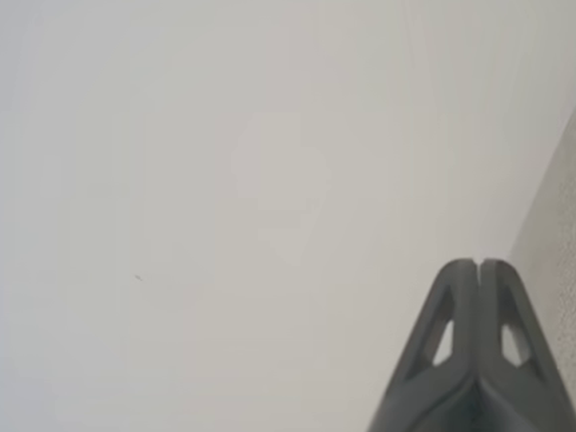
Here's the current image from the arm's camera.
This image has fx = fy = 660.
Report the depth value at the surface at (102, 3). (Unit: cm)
52.3
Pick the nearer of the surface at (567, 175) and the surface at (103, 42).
surface at (567, 175)
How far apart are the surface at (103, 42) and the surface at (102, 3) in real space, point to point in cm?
3.0
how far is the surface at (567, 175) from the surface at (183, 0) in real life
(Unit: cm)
31.8
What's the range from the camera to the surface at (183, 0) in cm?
51.9
